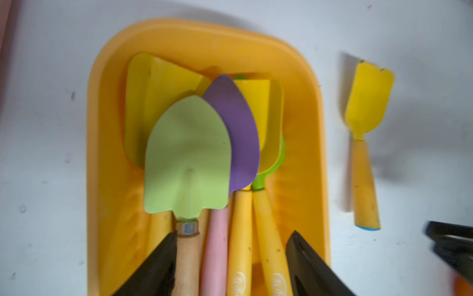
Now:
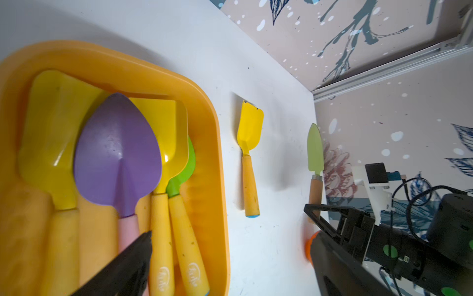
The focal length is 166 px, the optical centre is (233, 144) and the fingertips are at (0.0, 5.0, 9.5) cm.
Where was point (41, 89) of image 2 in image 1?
[135, 75]
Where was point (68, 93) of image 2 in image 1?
[157, 77]
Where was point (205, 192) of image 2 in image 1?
[297, 189]
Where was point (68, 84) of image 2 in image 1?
[158, 67]
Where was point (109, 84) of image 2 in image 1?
[195, 63]
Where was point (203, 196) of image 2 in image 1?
[295, 195]
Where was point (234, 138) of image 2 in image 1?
[340, 116]
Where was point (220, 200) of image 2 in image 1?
[320, 204]
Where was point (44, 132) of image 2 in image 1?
[141, 119]
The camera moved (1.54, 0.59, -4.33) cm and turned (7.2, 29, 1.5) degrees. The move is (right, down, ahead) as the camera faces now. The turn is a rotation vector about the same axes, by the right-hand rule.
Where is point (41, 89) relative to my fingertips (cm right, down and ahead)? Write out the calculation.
In image 1: (135, 75)
Lens distortion: small
Corrected for the turn = (135, 75) rotated by (-7.2, -29, -1.5) degrees = (-37, 67)
Disparity in x = -37 − 41 = -78 px
Pixels from centre = -37 − 233 = -270 px
Depth = (focal length × move right − pixels from centre × move ahead) / disparity = (166 × 1.54 − (-270) × (-4.33)) / (-78) = (255.64 − 1169.1) / (-78) = -913.46 / (-78) = 11.7 cm
Right of the camera ≈ -13.6 cm
Down from the camera ≈ -3.7 cm
From the fingertips = (right, down, depth) − fingertips = (-13.6, -3.7, 11.7) − (0.0, 5.0, 9.5) = (-13.6, -8.7, 2.2) cm
Between the fingers? no
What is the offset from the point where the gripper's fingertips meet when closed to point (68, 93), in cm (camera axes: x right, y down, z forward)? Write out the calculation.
In image 1: (157, 77)
Lens distortion: small
Corrected for the turn = (157, 77) rotated by (-7.2, -29, -1.5) degrees = (16, 78)
Disparity in x = 16 − 68 = -52 px
Pixels from centre = 16 − 233 = -217 px
Depth = (focal length × move right − pixels from centre × move ahead) / disparity = (166 × 1.54 − (-217) × (-4.33)) / (-52) = (255.64 − 939.61) / (-52) = -683.97 / (-52) = 13.2 cm
Right of the camera ≈ -13.2 cm
Down from the camera ≈ -3.8 cm
From the fingertips = (right, down, depth) − fingertips = (-13.2, -3.8, 13.2) − (0.0, 5.0, 9.5) = (-13.2, -8.8, 3.7) cm
Between the fingers? no
